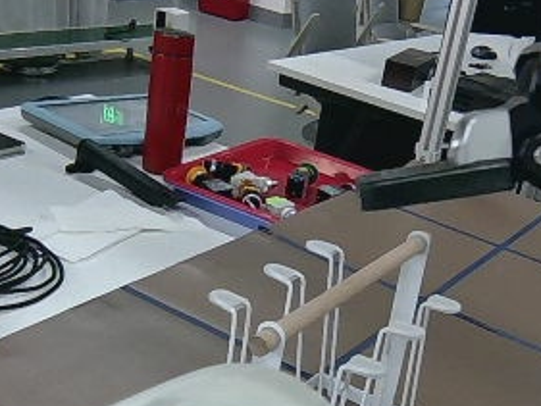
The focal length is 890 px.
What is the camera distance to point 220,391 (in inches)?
7.23

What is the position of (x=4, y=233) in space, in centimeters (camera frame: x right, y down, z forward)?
(-32.9, 4.0, 113.3)

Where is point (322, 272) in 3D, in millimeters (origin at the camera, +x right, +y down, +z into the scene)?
(60, 80, 1030)

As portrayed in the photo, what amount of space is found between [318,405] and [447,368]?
686 millimetres

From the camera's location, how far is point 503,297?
1041 millimetres

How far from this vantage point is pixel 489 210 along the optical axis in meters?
1.311

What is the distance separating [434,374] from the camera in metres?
0.853

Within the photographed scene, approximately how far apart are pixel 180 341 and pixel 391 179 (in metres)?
0.657

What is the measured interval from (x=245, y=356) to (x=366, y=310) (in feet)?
1.180

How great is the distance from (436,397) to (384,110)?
1.398 m

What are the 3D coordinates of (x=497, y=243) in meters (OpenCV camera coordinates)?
(0.308, 0.054, 1.194)

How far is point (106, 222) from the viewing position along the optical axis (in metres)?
1.240

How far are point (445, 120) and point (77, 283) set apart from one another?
0.648 m

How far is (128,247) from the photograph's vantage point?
118.4 centimetres

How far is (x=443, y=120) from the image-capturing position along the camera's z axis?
1405 millimetres

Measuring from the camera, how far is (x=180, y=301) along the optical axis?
2.996 feet

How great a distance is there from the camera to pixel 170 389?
183mm

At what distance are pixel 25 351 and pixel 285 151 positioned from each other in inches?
33.41
